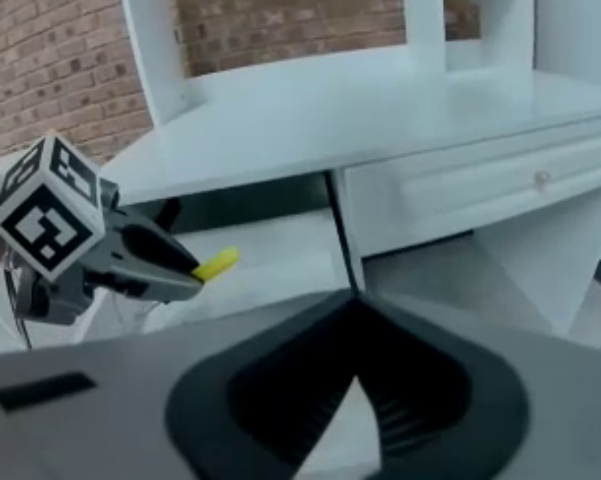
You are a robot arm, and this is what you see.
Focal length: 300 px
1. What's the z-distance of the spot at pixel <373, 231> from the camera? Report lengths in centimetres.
That's 40.6 centimetres.
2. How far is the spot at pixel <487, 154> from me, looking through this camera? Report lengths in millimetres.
About 335 millimetres.
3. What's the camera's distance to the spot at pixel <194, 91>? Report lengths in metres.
Depth: 0.791 metres.
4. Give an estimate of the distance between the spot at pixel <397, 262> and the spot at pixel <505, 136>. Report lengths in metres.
Straight line: 0.887 metres.
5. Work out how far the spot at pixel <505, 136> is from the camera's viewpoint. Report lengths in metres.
The camera is 0.318 metres from the spot at pixel <505, 136>.
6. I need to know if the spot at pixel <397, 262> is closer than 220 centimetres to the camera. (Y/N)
Y.
